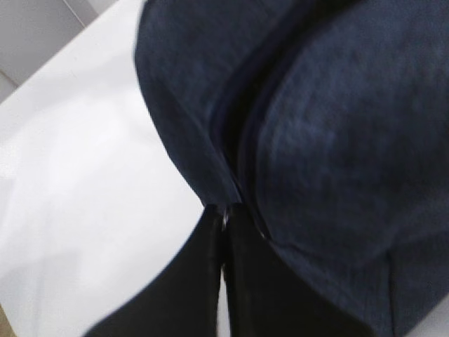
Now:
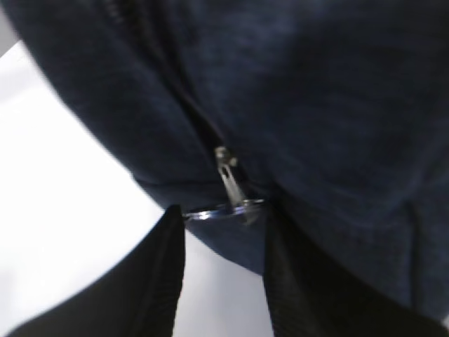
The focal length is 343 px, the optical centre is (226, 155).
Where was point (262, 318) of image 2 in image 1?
hidden
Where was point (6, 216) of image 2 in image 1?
[69, 200]
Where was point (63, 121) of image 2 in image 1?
[118, 123]
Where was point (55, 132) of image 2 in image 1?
[112, 131]
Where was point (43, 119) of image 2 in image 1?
[100, 117]
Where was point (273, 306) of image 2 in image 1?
on the gripper
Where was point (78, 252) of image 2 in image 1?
[131, 238]
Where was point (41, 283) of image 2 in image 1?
[100, 260]
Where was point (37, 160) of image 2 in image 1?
[95, 154]
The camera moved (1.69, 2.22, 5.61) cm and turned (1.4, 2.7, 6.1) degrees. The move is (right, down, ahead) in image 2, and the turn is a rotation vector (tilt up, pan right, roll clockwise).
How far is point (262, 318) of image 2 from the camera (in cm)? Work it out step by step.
Match in image 1: hidden, so can't triangulate
Depth by eye: about 17.8 cm
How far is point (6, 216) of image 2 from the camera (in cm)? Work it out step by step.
Match in image 1: (69, 200)
Lens distortion: small
Without the rotation = (69, 200) rotated by (-1.4, -2.7, -6.1) degrees = (55, 227)
Parallax in x = 55 - 6 = 49 px
Pixels from centre = 55 - 226 = -171 px
Depth = (focal length * move right - pixels from centre * move ahead) / parallax = (343 * 1.69 - (-171) * 5.61) / 49 = (579.67 - (-959.31)) / 49 = 1538.98 / 49 = 31.4 cm
